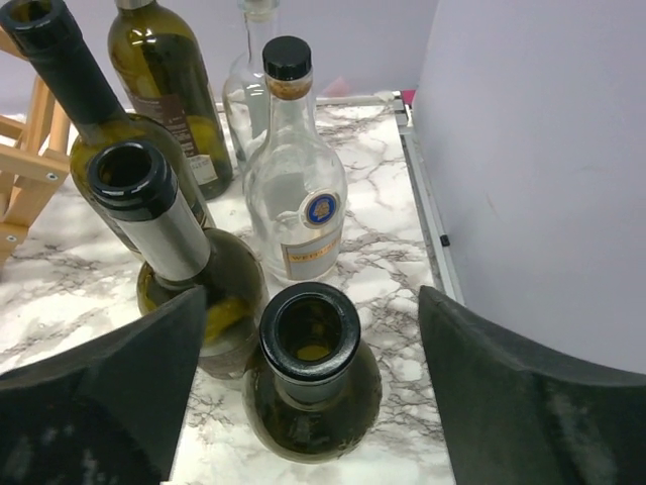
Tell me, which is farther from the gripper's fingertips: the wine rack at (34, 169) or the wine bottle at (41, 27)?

the wine rack

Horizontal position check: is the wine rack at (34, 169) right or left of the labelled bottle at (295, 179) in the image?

left

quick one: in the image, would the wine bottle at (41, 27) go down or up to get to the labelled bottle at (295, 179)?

down

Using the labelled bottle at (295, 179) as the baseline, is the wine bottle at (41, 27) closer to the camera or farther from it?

closer

